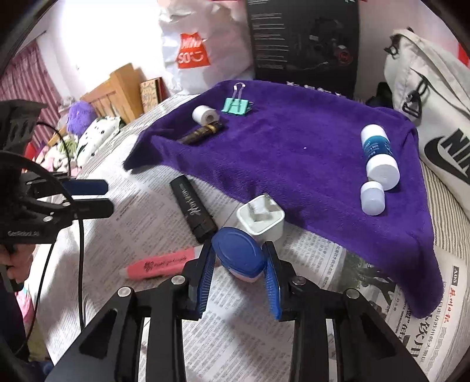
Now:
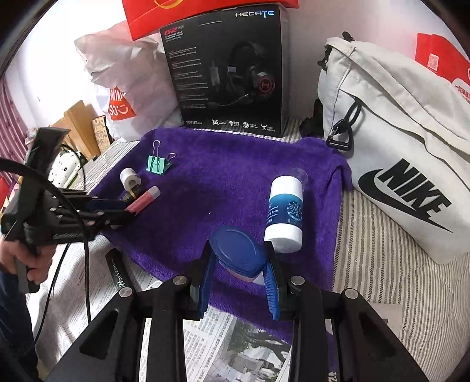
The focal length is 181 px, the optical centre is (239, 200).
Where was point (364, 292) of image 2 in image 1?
[438, 242]
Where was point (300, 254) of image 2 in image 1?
[392, 194]
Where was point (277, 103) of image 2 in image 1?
[352, 75]
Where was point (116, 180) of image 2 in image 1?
[185, 118]
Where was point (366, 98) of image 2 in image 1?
[429, 78]
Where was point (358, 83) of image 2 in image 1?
[423, 66]
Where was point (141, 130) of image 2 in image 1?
[211, 82]
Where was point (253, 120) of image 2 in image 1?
[327, 87]
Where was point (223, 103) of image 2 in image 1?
[301, 67]
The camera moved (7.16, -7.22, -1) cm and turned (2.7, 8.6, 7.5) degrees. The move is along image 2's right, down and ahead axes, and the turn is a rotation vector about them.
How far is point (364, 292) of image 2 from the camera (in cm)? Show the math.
In image 1: (438, 242)
Lens distortion: too large to triangulate
Estimated depth ≈ 13.5 cm
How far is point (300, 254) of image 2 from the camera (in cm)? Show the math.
In image 1: (392, 194)
Lens distortion: too large to triangulate
Estimated depth ≈ 16.9 cm
